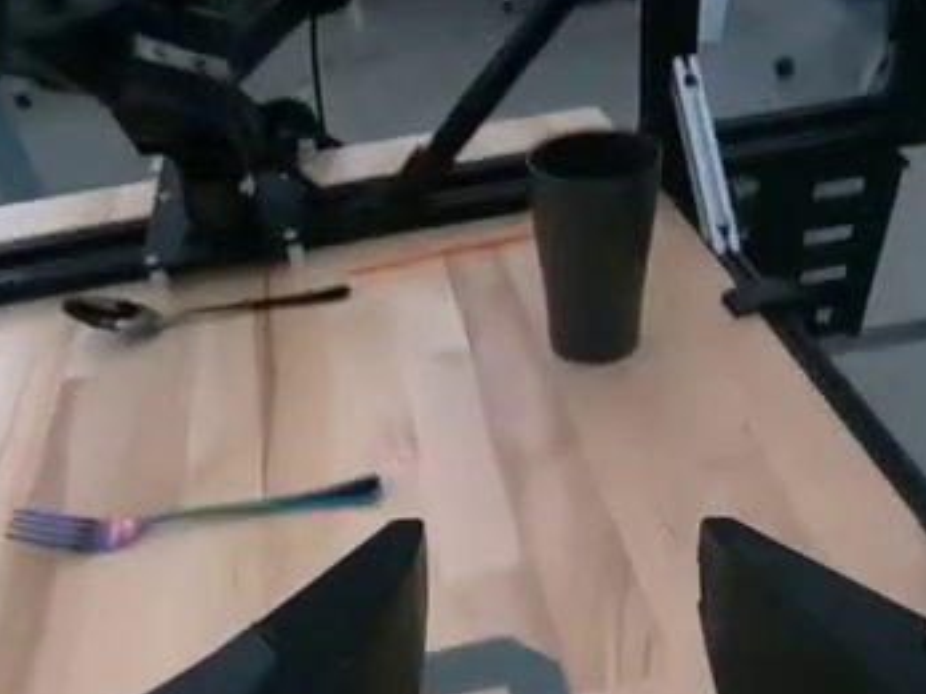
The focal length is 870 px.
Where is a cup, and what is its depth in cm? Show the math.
Pixel: (593, 244)
Edges: (595, 132), (595, 361)
Span in the image = 361 - 132 = 229 px
Real span ~ 13.9 cm
Distance = focal length * real span / span in the image = 870 * 13.9 / 229 = 52.8 cm
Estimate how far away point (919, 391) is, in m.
1.727
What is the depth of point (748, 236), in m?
0.751
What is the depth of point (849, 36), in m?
2.974
